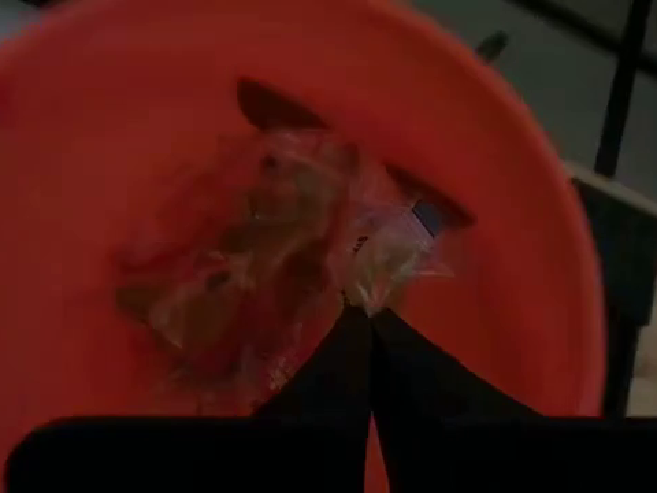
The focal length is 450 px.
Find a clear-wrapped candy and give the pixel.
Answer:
(374, 267)

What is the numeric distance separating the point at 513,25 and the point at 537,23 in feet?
0.266

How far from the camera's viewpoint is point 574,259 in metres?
0.110

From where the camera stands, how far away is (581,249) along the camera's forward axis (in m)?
0.108

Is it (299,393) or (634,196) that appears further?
(634,196)

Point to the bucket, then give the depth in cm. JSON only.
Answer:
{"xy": [544, 206], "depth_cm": 11.4}

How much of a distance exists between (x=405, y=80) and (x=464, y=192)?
3.8 cm

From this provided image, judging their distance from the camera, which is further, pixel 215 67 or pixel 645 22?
pixel 645 22

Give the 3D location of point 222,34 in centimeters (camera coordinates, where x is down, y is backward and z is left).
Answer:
(-5.3, -11.2, 2.7)

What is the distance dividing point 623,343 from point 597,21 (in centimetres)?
152.3

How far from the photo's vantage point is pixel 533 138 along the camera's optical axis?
0.357 ft

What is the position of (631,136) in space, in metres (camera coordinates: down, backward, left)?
(-0.333, -1.339, -0.917)

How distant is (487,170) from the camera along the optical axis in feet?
0.405

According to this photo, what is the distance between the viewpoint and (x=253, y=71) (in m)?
0.127

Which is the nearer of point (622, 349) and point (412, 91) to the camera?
point (412, 91)

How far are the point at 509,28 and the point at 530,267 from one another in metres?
1.402

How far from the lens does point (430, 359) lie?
0.076 m

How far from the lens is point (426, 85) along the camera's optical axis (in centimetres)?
11.7

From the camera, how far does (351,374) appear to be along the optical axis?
7.0 cm
